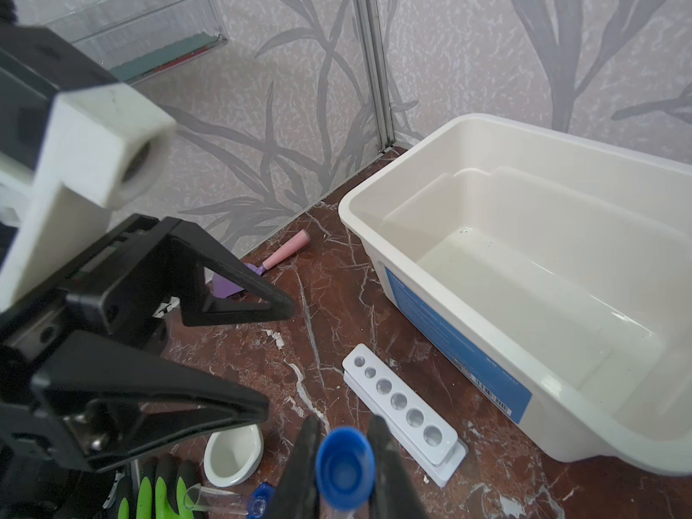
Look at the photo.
[INFO] shallower of the surface at (430, 251) and the surface at (578, 222): the surface at (578, 222)
[INFO] the surface at (450, 80) depth (from camera): 55 centimetres
[INFO] estimated depth of the surface at (501, 386): 27 centimetres
[INFO] depth of the surface at (500, 394): 29 centimetres
